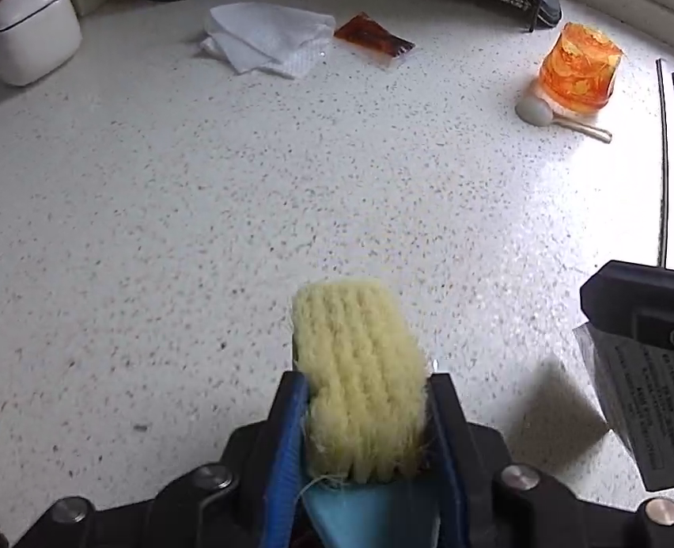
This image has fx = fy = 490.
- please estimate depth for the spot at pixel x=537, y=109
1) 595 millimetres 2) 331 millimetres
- 2) 331 millimetres
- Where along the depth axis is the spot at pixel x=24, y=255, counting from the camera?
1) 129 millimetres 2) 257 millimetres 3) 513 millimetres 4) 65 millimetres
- 2) 257 millimetres
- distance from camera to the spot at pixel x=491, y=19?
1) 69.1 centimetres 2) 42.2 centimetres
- 2) 42.2 centimetres
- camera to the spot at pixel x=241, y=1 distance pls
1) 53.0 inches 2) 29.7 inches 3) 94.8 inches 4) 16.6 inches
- 4) 16.6 inches
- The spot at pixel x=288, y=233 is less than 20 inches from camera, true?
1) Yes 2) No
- 1) Yes
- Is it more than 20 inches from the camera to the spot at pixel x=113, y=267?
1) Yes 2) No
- 2) No
